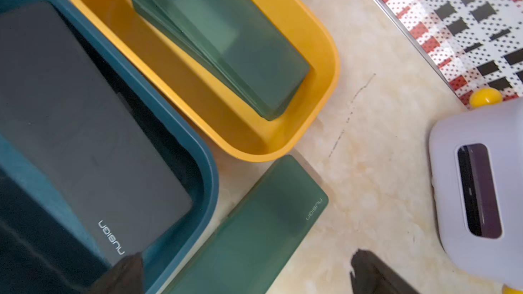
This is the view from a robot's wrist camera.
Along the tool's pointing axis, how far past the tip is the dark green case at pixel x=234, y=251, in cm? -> 9.6 centimeters.
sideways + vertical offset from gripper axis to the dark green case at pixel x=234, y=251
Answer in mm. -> Left by 11 millimeters, then down by 105 millimeters.
